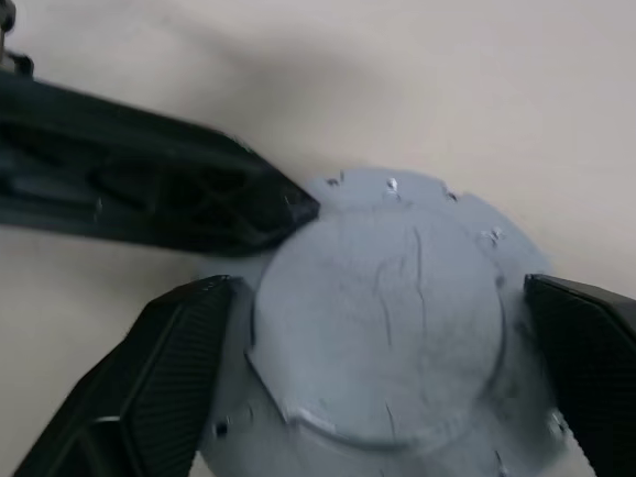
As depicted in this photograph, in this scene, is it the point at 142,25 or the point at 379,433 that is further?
the point at 142,25

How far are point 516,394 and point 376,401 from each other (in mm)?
28

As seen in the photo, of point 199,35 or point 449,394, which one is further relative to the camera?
point 199,35

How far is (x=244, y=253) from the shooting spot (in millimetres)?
101

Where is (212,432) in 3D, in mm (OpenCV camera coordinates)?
(-20, 37, 83)

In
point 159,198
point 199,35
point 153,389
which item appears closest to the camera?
point 153,389

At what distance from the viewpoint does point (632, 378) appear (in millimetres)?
62

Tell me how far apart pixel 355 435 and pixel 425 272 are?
3.6 centimetres

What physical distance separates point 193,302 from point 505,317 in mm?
64

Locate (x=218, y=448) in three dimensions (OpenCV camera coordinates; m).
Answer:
(-0.019, 0.039, 0.081)

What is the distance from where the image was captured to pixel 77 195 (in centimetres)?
8.1

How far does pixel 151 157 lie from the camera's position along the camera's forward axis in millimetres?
79

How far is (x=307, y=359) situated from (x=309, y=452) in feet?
0.055

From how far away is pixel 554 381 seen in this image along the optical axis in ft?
0.278

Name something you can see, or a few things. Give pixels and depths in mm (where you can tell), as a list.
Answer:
- lid (380,317): 89 mm
- worktop (507,75)

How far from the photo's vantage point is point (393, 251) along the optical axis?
9.7 centimetres

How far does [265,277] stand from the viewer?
0.315 feet

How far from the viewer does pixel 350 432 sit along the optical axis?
8.0cm
